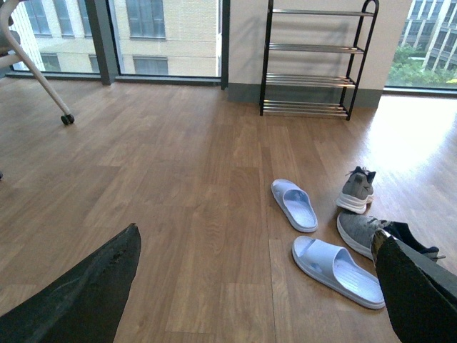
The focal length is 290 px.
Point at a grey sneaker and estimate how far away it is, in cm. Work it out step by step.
Pixel: (355, 194)
Edge pixels: (349, 210), (369, 171)
Span in pixels = √((369 − 349)² + (210 − 171)²) = 44 px
Real span ≈ 14.3 cm
Depth = focal length × real span ÷ span in pixels = 290 × 14.3 ÷ 44 = 94.2 cm
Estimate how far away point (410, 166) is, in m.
1.137
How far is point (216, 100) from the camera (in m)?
1.886
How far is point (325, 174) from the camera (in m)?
1.078
